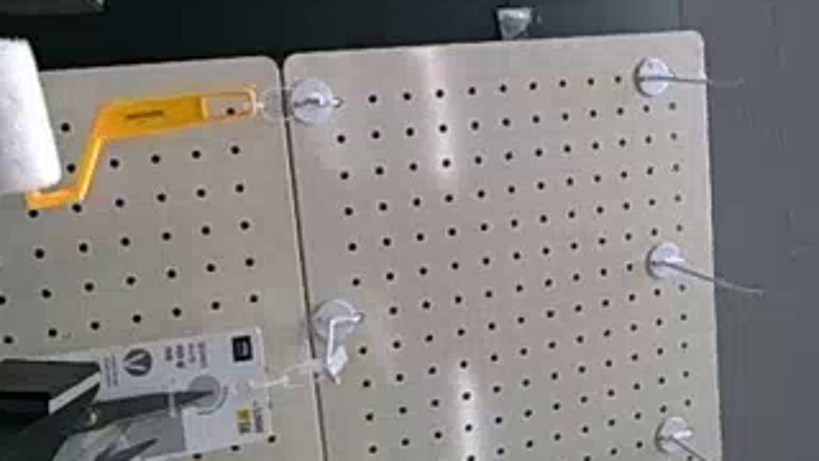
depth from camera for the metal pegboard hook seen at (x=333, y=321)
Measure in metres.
0.439 metres
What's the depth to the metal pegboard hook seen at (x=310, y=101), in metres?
0.427 metres
